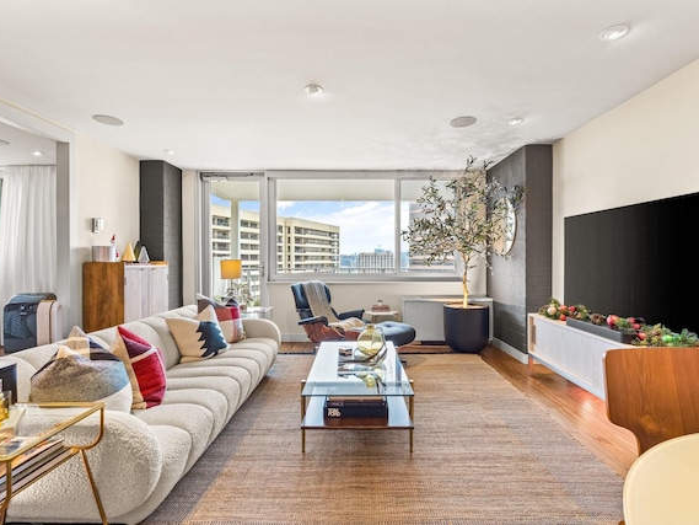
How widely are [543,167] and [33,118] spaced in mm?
5103

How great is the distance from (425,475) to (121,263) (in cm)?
369

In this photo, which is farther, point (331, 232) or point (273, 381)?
point (331, 232)

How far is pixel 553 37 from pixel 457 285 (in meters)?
4.04

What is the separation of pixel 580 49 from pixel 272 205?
4452 millimetres

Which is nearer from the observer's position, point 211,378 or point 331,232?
point 211,378

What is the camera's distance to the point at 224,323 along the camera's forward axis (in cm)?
378

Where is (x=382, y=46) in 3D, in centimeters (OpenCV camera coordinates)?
(20, -130, 252)

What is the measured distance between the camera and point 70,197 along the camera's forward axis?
4.23 metres

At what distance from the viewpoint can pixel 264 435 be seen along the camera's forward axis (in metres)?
2.72

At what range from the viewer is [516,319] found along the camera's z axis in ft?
16.4

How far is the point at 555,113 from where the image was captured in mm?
3684

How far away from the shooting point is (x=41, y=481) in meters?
1.68

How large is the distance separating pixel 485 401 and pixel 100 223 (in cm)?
430

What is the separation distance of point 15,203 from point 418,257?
563cm

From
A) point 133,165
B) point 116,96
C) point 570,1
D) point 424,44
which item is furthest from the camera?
point 133,165

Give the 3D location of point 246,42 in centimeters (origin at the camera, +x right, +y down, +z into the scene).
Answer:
(-61, -131, 249)

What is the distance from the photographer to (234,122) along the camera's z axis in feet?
12.9

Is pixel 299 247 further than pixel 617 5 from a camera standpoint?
Yes

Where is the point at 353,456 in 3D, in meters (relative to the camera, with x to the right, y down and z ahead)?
(0.02, 1.13, 2.43)

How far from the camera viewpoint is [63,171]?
4212mm

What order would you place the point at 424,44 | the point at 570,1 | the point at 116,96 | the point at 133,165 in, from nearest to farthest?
the point at 570,1 < the point at 424,44 < the point at 116,96 < the point at 133,165

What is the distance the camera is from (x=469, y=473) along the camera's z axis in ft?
7.32
